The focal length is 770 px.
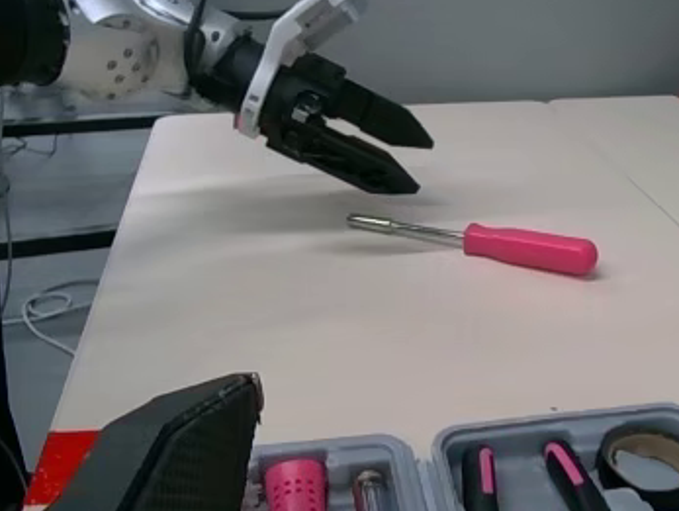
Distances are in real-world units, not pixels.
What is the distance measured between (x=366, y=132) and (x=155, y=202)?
165mm

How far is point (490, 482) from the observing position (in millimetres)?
285

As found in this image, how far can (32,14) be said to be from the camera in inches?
17.16

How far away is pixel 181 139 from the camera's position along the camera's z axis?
28.97 inches

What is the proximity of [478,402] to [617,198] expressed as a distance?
0.910ft

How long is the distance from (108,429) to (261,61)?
436mm

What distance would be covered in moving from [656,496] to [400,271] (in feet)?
0.759

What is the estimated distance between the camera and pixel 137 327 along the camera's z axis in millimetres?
435

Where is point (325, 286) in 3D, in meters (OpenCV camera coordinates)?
(-0.007, 0.019, 0.459)

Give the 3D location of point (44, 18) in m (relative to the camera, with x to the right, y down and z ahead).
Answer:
(-0.154, -0.123, 0.441)

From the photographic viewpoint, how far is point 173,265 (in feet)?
1.620

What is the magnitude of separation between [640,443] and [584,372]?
6.9 cm

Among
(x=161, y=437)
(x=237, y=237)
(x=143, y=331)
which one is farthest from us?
(x=237, y=237)

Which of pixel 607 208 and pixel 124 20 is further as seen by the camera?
pixel 607 208

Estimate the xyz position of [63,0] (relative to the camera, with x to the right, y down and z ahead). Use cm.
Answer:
(-14.7, -13.6, 45.3)

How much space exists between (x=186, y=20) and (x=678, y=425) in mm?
372

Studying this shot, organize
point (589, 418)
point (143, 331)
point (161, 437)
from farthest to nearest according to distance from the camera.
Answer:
point (143, 331) → point (589, 418) → point (161, 437)

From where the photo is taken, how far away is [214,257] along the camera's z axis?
49.8cm

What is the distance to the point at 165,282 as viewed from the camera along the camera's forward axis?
1.556 ft

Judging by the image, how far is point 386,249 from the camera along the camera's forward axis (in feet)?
1.636

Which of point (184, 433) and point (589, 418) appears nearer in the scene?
point (184, 433)

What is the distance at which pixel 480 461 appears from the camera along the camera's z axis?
11.64 inches

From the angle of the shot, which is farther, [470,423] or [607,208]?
[607,208]
